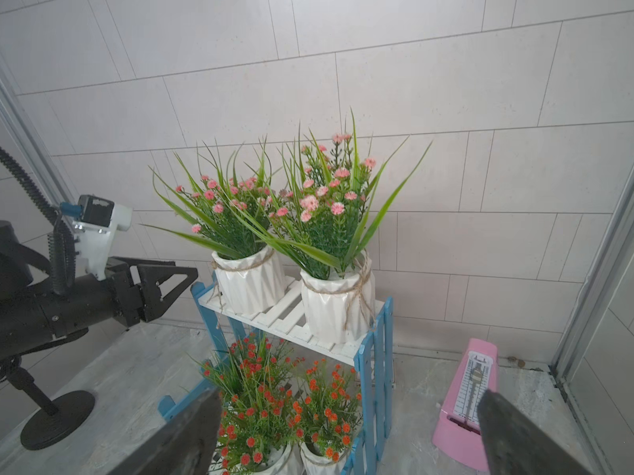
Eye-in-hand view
Prompt: gripper pushed 400 mm where it points... still short of the pink metronome @ (471,370)?
[1] Yes [2] No
Response: [2] No

Prompt: how much to nudge the hand left or right for the pink metronome @ (471,370)
[1] 180 mm to the right [2] 180 mm to the left
Response: [1] 180 mm to the right

